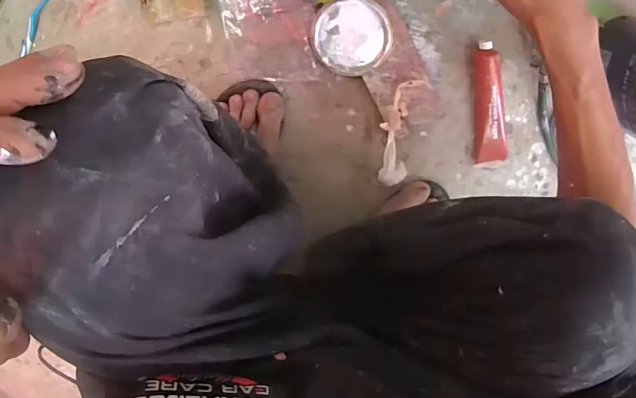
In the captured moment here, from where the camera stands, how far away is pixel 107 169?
148 mm

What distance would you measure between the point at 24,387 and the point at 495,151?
1.16 metres

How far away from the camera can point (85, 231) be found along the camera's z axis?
14.1cm

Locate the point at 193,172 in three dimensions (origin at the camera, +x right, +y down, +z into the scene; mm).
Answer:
(-50, -10, 180)

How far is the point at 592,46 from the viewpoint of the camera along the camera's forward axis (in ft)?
0.95

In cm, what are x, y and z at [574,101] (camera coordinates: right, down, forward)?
(19.2, -6.9, 30.0)

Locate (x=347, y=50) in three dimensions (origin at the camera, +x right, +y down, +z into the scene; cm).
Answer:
(3.7, -18.1, 54.6)

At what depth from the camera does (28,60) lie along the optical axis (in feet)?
0.50

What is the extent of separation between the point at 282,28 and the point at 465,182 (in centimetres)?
33.6

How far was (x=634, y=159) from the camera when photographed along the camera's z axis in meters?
0.62

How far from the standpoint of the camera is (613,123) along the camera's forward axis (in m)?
0.30

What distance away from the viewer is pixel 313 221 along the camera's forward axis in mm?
693

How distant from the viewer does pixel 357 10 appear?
1.719 feet

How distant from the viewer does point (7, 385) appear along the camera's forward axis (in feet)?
3.03

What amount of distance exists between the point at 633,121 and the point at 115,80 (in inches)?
22.26
